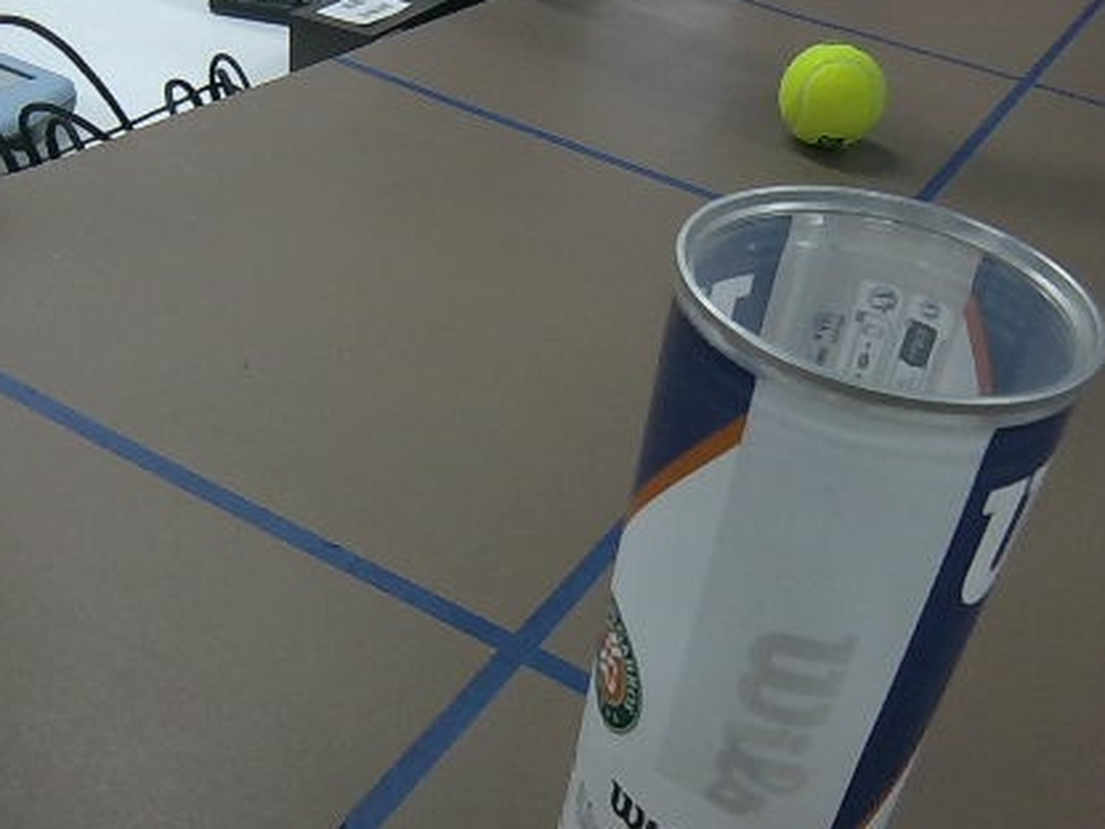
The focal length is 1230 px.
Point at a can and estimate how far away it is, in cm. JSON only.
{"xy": [798, 500], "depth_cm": 21.0}
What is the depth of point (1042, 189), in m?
0.822
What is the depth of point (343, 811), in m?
0.365
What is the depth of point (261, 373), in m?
0.540
